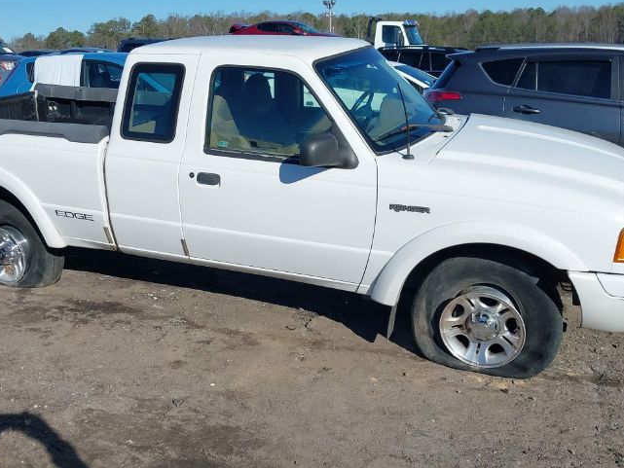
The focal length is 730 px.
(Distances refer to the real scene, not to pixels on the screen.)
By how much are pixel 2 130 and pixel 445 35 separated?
4311 centimetres

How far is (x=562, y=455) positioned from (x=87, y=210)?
11.5 feet

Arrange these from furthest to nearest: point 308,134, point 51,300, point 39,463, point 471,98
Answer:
point 471,98, point 51,300, point 308,134, point 39,463

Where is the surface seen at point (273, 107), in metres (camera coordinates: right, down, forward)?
(-0.26, -0.83, 4.76)

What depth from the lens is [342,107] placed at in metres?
4.52

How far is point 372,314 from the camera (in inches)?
219

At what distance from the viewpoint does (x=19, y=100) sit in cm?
686

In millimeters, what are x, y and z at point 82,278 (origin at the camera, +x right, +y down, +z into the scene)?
(-2003, 390, 6290)

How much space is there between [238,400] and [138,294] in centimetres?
193

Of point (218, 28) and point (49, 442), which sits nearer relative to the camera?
point (49, 442)

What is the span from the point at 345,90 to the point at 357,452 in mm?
2276

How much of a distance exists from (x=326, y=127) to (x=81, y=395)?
2233mm

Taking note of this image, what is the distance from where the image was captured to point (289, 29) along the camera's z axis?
24548 mm

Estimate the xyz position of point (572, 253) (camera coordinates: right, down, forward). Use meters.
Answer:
(1.46, 0.11, 4.12)

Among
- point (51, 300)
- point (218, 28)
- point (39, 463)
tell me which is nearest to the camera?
point (39, 463)

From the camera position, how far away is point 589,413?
4218mm

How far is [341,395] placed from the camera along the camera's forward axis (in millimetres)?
4426

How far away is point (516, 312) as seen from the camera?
4396 mm

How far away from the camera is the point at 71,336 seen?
5.19 m

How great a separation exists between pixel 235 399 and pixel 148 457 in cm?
72

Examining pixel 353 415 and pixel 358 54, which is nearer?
pixel 353 415

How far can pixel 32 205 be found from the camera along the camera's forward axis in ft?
17.8

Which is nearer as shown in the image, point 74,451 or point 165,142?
point 74,451
